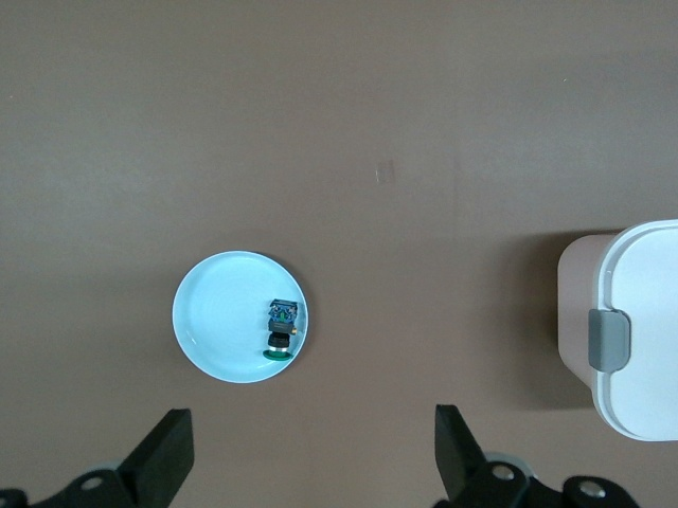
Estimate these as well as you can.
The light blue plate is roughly 18.5 cm across.
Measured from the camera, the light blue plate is 57.4 cm away.
